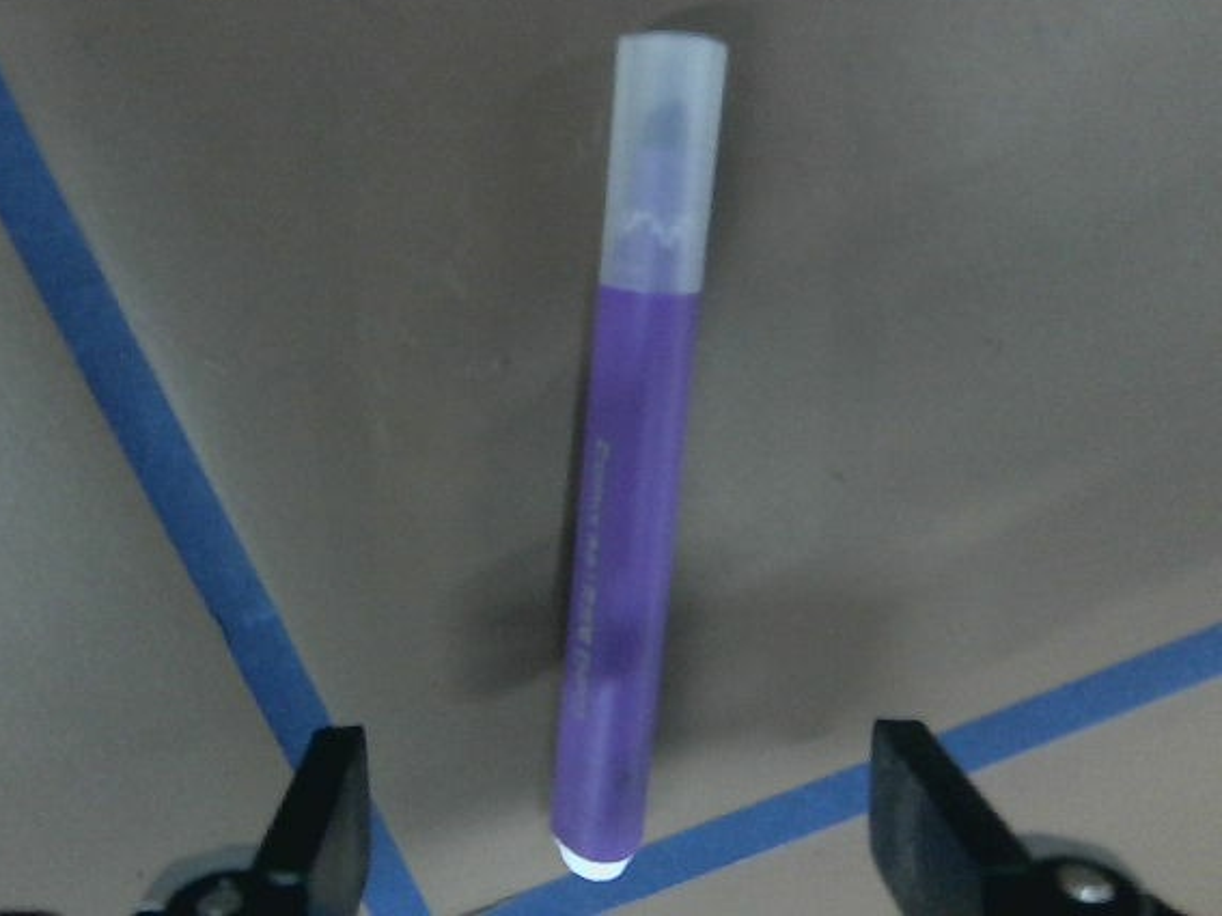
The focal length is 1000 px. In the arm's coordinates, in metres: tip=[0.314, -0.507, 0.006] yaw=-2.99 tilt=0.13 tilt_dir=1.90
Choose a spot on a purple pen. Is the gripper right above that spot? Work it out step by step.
Purple pen: at (630, 509)
Where the gripper would land: (610, 729)
Gap right in the picture ≈ 0.004 m
Gap up in the picture ≈ 0.039 m
Picture right, in the arm's axes = (cos(yaw), sin(yaw)) = (cos(-2.99), sin(-2.99)) = (-0.989, -0.151)
Picture up, in the arm's axes = (-sin(yaw), cos(yaw)) = (0.151, -0.989)
Move = gap right × picture right + gap up × picture up = 0.004 × (-0.989, -0.151) + 0.039 × (0.151, -0.989) = (0.002, -0.039) m
Goal = tip + move = (0.314, -0.507) + (0.002, -0.039) = (0.316, -0.546) m
Distance to move = √(0.002² + (-0.039)²) = 0.039 m
Lined up (within 0.02 m)? 0.039 ≥ 0.02, so no
